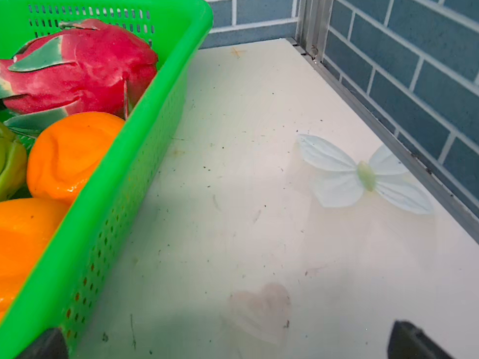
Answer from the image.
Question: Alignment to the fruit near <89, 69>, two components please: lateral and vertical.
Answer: 9.3 centimetres left, 3.0 centimetres up

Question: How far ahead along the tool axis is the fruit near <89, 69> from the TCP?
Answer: 17.9 centimetres

